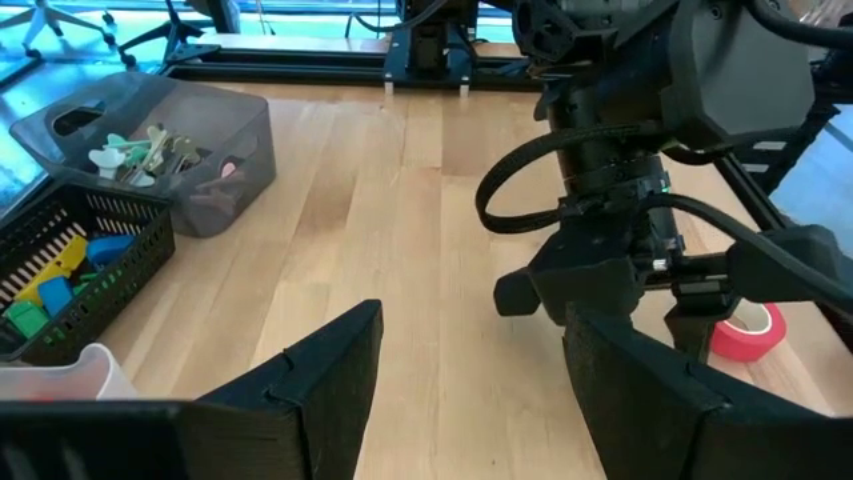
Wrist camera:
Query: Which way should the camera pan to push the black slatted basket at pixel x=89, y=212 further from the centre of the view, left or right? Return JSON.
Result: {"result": "right"}
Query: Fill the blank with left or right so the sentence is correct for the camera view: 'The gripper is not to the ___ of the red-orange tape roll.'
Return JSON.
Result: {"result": "right"}
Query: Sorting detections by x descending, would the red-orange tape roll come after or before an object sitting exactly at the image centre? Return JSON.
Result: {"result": "before"}
